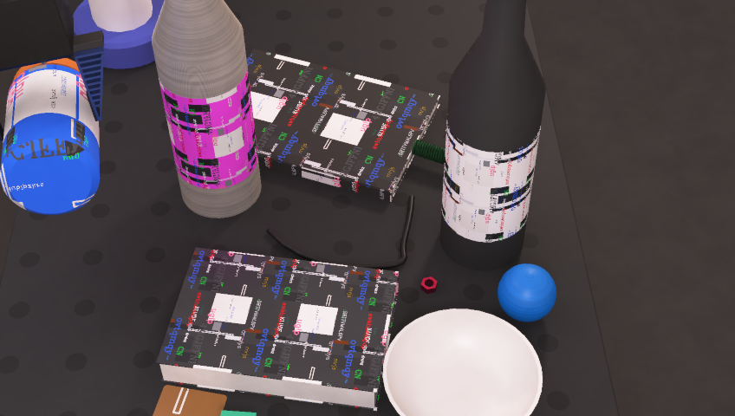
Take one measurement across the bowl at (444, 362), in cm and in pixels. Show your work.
True size ≈ 12.4 cm
Opposite edges: (384, 362), (539, 362)
Size in pixels = 539 − 384 = 155 px
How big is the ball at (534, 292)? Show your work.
True size ≈ 4.8 cm
Opposite edges: (497, 292), (556, 292)
Size in pixels = 556 − 497 = 59 px
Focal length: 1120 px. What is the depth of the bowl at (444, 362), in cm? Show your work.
Depth = focal length × true size / size in pixels = 1120 × 12.4 / 155 = 89.6 cm
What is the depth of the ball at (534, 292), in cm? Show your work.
Depth = focal length × true size / size in pixels = 1120 × 4.8 / 59 = 91.1 cm
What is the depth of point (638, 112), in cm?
201.5
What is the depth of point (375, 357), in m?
0.90
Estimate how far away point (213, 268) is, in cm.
96.2
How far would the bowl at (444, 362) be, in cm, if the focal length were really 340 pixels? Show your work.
Depth = focal length × true size / size in pixels = 340 × 12.4 / 155 = 27.2 cm
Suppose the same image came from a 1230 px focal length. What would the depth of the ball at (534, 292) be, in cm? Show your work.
Depth = focal length × true size / size in pixels = 1230 × 4.8 / 59 = 100.1 cm
